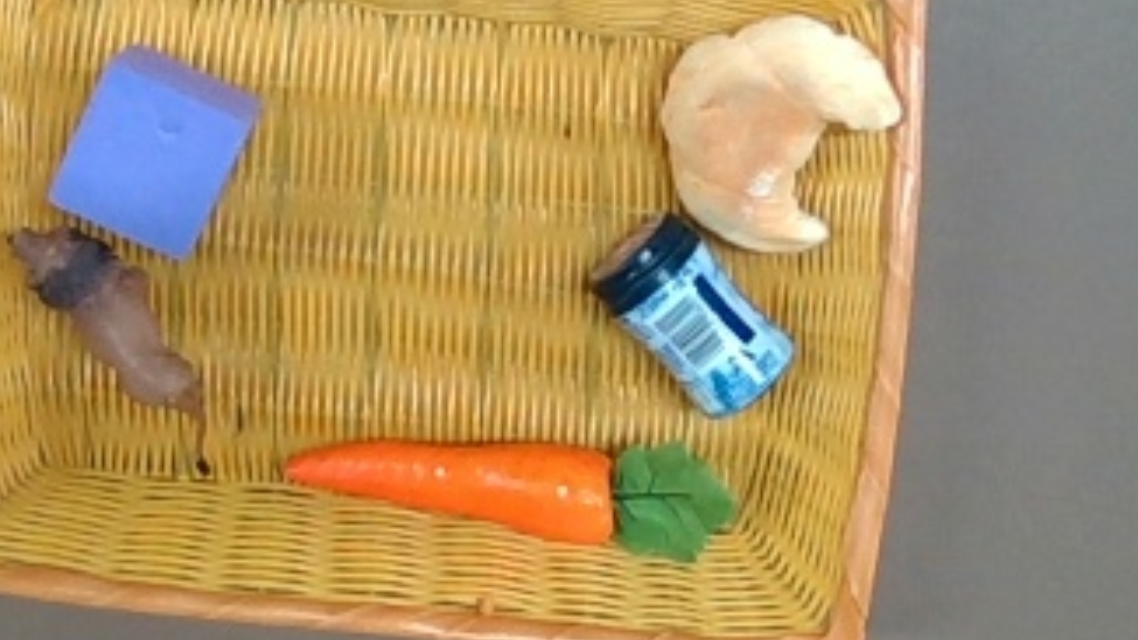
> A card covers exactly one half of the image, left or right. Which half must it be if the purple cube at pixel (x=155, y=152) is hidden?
Left.
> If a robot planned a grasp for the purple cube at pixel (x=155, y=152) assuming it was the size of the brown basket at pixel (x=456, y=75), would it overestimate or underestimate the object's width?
Overestimate.
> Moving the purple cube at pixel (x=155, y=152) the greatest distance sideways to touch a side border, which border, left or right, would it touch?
Right.
